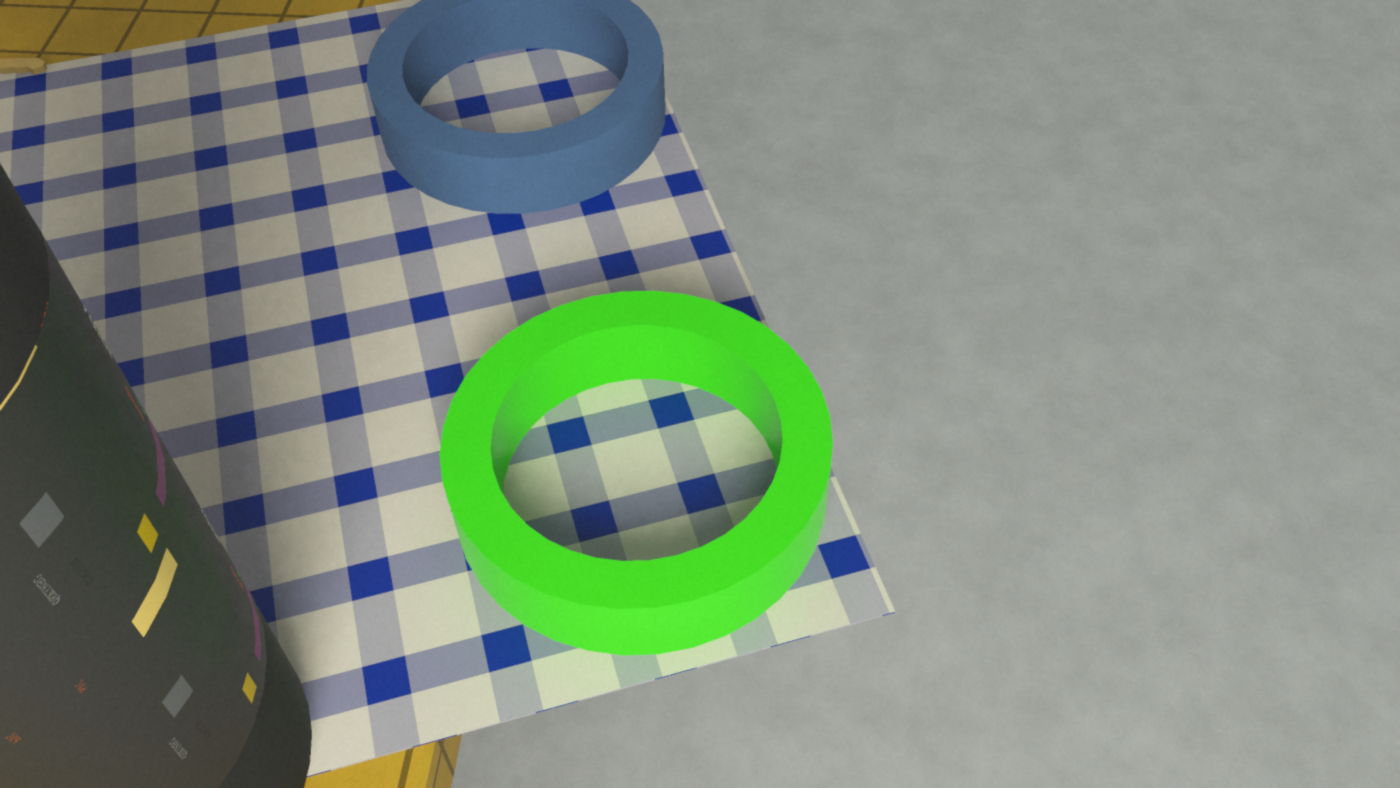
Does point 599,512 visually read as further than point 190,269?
No

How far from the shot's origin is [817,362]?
5.137ft

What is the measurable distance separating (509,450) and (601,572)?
62 mm

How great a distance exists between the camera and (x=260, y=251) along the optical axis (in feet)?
1.346

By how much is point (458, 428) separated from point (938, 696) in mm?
1048

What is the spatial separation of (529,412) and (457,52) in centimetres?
16.9

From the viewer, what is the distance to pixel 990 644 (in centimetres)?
132.9

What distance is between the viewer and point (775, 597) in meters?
0.327

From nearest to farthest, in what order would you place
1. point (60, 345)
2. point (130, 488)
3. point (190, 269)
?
point (60, 345) → point (130, 488) → point (190, 269)

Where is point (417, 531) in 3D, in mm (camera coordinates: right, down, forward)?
(-76, 37, 344)

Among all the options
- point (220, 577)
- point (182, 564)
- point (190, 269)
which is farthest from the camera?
point (190, 269)

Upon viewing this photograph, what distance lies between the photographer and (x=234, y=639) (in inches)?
10.11

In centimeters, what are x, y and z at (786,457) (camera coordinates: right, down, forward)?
(2.2, 1.6, 32.9)

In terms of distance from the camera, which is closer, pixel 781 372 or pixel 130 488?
pixel 130 488

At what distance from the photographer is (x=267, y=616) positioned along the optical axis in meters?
0.329

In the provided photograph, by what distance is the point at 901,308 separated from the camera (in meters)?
1.619

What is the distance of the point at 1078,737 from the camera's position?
4.151ft

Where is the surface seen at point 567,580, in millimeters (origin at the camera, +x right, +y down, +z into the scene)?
(-32, 45, 307)

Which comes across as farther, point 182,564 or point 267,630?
point 267,630

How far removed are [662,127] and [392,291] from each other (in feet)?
0.367

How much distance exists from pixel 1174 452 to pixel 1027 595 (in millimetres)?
272

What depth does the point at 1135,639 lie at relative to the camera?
1.330 m
